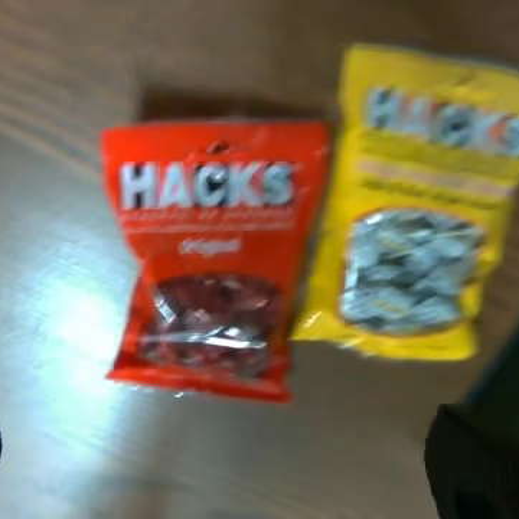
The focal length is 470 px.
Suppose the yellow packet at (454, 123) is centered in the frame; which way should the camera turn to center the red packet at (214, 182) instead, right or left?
left

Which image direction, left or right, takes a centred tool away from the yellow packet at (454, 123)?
left

